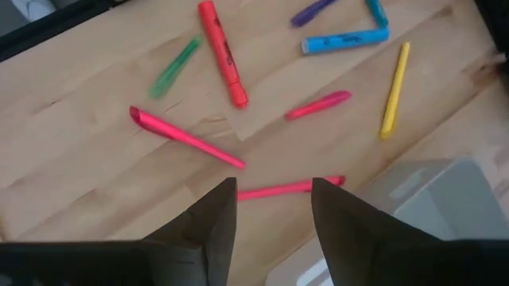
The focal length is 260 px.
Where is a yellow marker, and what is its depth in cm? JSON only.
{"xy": [390, 118], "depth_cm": 33.7}
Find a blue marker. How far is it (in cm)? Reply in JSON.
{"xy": [324, 44], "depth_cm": 30.7}
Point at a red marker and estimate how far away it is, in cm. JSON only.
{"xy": [338, 96], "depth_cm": 32.1}
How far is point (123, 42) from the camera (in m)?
0.271
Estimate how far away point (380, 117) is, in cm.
34.4
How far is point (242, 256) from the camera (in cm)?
30.0
